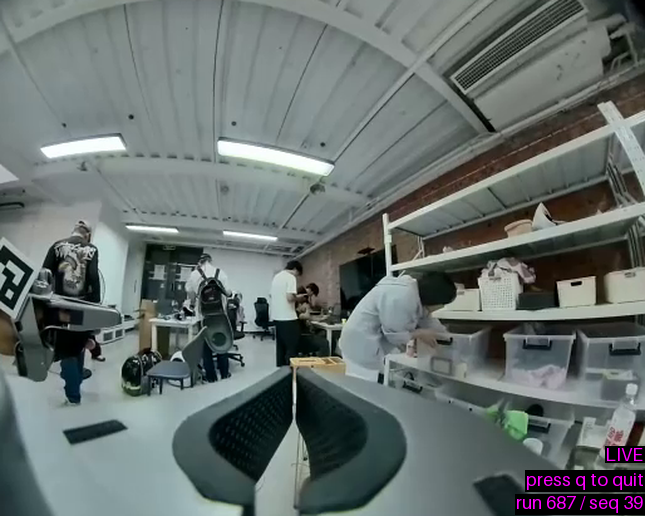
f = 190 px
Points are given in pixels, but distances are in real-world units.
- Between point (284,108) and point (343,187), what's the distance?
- The distance separating point (284,108) and point (343,187) is roughly 5.5 ft.
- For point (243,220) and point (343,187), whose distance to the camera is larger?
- Of point (243,220) and point (343,187), the one farther from the camera is point (243,220).
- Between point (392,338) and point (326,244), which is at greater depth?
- Between point (392,338) and point (326,244), the object deeper in the scene is point (326,244).
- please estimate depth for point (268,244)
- Point (268,244) has a depth from the camera of 17.7 ft.
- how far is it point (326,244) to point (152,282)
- Going straight from point (326,244) to point (152,282) covers 17.3 ft.
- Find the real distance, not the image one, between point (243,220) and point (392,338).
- The Euclidean distance from point (243,220) to point (392,338) measures 13.6 ft.
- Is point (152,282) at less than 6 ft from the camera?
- no
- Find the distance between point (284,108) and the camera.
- In this image, the depth of point (284,108) is roughly 5.4 ft.
